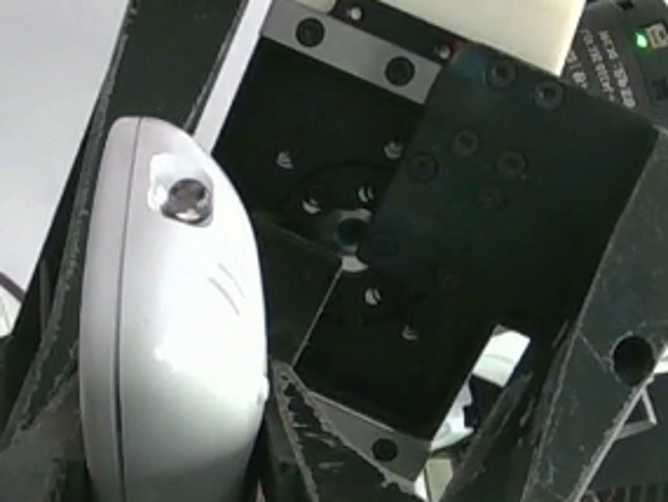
> how far away is the spot at (650, 155) from the camera in this shot
about 17.4 cm
> What's the distance from my viewpoint to the spot at (507, 76)?
about 18.5 cm
> the depth at the spot at (650, 350)?
about 17.3 cm
